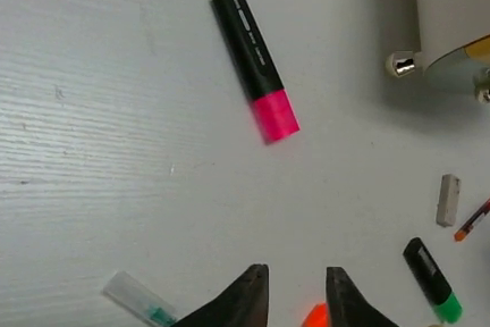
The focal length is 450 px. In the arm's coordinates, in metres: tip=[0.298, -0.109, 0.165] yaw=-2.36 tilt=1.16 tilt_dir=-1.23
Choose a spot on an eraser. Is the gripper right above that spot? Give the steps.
Eraser: at (450, 182)
Going straight down, the gripper lands at: (126, 272)
Gap right in the image: about 0.333 m
Gap up in the image: about 0.094 m
Image right, in the arm's axes = (cos(yaw), sin(yaw)) = (cos(-2.36), sin(-2.36)) = (-0.710, -0.704)
Image up, in the arm's axes = (-sin(yaw), cos(yaw)) = (0.704, -0.710)
Move = gap right * image right + gap up * image up = 0.333 * (-0.710, -0.704) + 0.094 * (0.704, -0.710) = (-0.170, -0.301) m
Goal = tip + move = (0.298, -0.109) + (-0.170, -0.301) = (0.128, -0.410) m
Distance to move = sqrt((-0.170)^2 + (-0.301)^2) = 0.346 m
Lined up (within 0.02 m)? 0.346 >= 0.02, so no
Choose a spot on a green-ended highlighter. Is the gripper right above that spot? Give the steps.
Green-ended highlighter: at (436, 286)
Going straight down, the gripper lands at: (126, 272)
Gap right in the image: about 0.301 m
Gap up in the image: about -0.017 m
Image right, in the arm's axes = (cos(yaw), sin(yaw)) = (cos(-2.36), sin(-2.36)) = (-0.710, -0.704)
Image up, in the arm's axes = (-sin(yaw), cos(yaw)) = (0.704, -0.710)
Move = gap right * image right + gap up * image up = 0.301 * (-0.710, -0.704) + (-0.017) * (0.704, -0.710) = (-0.226, -0.200) m
Goal = tip + move = (0.298, -0.109) + (-0.226, -0.200) = (0.072, -0.309) m
Distance to move = sqrt((-0.226)^2 + (-0.200)^2) = 0.302 m
Lined up (within 0.02 m)? 0.302 >= 0.02, so no
